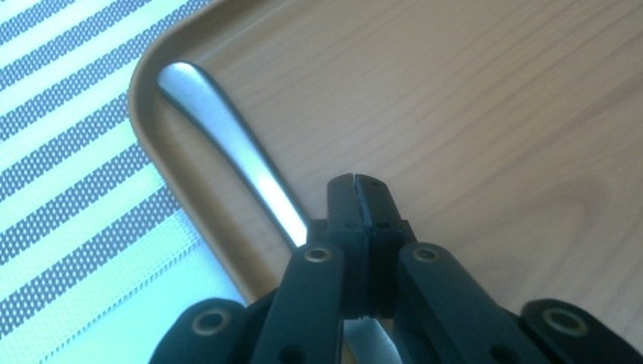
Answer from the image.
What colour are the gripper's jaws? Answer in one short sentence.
The gripper's jaws are black.

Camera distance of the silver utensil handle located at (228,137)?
About 12.2 centimeters.

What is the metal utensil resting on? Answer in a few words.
A wood-look tray

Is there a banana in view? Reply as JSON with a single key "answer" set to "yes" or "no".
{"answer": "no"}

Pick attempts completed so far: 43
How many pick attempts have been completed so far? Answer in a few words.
43 pick attempts

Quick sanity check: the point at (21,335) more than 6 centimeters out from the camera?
Yes.

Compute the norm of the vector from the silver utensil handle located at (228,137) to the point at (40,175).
Approximately 7.5 centimeters.

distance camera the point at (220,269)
It's 11.5 centimeters away.

